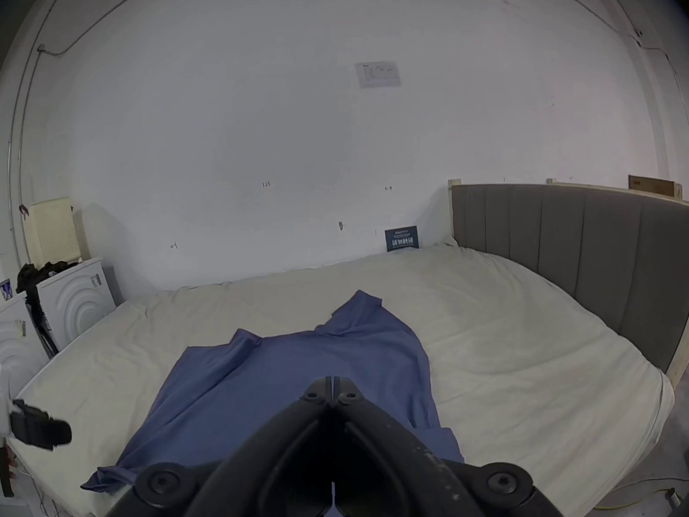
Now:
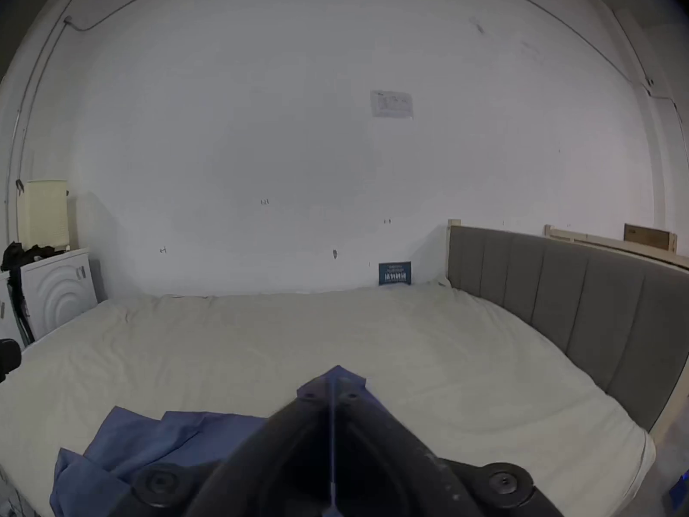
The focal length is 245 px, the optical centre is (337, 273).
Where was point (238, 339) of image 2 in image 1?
[255, 315]
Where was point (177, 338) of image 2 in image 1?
[197, 323]
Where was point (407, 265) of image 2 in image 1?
[413, 229]
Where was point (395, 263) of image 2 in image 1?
[400, 229]
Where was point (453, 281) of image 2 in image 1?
[459, 240]
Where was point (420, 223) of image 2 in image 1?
[421, 187]
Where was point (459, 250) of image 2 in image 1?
[461, 209]
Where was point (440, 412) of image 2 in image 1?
[454, 358]
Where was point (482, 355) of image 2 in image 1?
[492, 303]
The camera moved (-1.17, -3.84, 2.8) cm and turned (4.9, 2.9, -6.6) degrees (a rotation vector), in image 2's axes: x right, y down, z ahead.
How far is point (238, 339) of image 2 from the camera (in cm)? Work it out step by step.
Match in image 1: (255, 315)
Lens distortion: too large to triangulate
Depth by eye: about 70.9 cm
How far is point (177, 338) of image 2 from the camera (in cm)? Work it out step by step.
Match in image 1: (197, 323)
Lens distortion: too large to triangulate
Depth by eye: about 69.1 cm
